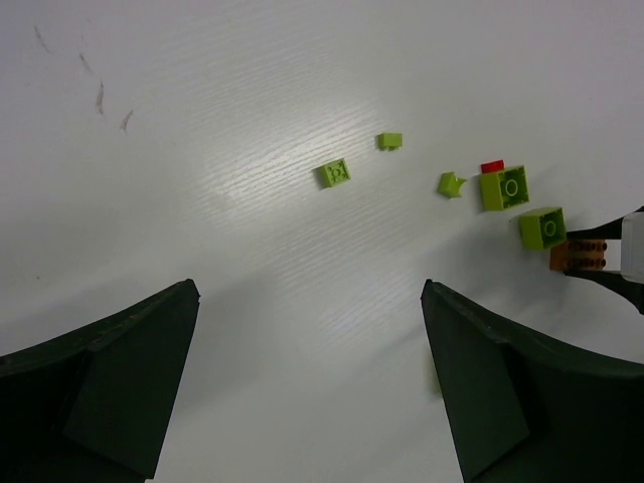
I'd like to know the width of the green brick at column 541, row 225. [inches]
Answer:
It's about 1.5 in across.
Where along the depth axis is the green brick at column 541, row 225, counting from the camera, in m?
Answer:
Roughly 0.344 m.
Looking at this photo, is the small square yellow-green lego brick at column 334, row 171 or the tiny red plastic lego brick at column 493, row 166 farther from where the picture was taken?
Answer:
The tiny red plastic lego brick is the more distant one.
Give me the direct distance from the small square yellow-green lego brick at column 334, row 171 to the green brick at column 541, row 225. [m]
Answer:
The distance is about 0.200 m.
